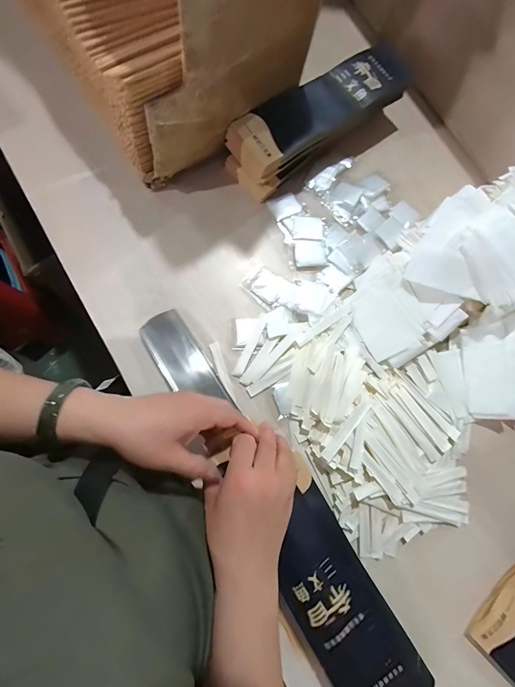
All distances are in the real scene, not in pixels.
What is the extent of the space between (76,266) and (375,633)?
0.56 meters

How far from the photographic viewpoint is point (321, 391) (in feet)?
1.31

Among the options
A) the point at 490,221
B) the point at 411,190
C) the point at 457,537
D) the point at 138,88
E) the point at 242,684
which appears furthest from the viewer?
the point at 411,190

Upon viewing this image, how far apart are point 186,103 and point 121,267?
0.683 ft

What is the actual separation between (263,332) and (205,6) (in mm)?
322

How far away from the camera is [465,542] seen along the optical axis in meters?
0.41

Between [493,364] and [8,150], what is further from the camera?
[8,150]

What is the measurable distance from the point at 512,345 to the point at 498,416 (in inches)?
3.52

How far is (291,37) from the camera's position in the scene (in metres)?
0.38

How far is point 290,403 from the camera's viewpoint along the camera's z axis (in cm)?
39.6

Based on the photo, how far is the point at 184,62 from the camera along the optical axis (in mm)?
320

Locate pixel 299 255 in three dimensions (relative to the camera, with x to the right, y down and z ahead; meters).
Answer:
(0.058, -0.123, 0.447)

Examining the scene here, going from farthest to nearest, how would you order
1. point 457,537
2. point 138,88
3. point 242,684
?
point 457,537
point 138,88
point 242,684

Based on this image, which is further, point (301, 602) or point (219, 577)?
point (301, 602)

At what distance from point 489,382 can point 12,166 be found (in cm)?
70.6

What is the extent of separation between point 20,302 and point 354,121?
0.82 m

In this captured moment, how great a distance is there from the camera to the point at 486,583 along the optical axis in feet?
1.25

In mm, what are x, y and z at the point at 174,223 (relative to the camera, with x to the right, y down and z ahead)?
(-117, -170, 452)

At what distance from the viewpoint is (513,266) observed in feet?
1.19

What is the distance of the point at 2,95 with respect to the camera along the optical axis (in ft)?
1.95

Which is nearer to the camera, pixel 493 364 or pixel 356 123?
pixel 493 364

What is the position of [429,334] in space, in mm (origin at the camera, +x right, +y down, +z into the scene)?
(224, -12, 417)

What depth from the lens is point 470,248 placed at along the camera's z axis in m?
0.37
